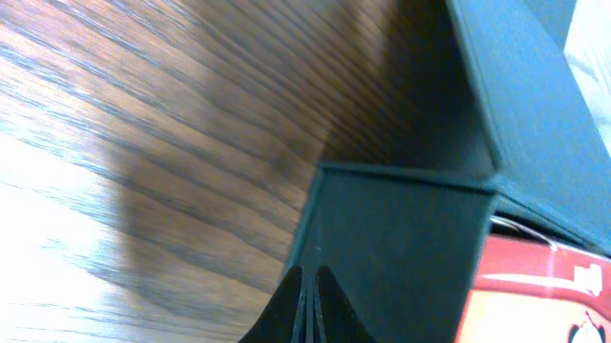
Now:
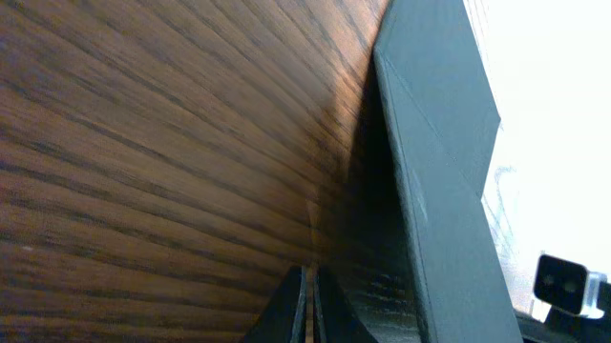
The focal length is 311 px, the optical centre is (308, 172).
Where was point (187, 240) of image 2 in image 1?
[344, 75]
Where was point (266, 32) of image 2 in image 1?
out of view
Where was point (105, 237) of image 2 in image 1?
[314, 59]
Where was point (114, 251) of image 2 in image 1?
[316, 67]
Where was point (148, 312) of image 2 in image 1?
[327, 104]
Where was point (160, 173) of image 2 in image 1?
[335, 37]
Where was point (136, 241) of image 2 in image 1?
[324, 66]
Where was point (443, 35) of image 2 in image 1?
out of view
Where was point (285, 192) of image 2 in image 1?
[392, 67]
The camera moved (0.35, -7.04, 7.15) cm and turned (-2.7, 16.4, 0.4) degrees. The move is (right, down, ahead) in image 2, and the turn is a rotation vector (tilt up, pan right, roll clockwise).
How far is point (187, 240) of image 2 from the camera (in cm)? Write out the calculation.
In image 1: (344, 75)
Lens distortion: small
With the camera's turn undone = (344, 75) rotated by (2.7, -16.4, -0.4) degrees = (253, 58)
Shift in y = 58 - 240 = -182 px
Pixels from centre = 58 - 172 = -114 px
Depth = (focal length * move down - pixels from centre * move ahead) / shift = (311 * (-7.04) - (-114) * 7.15) / (-182) = (-2189.44 - (-815.1)) / (-182) = -1374.34 / (-182) = 7.6 cm
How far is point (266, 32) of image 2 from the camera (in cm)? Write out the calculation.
In image 1: out of view, so can't triangulate
Depth ~ 8.3 cm
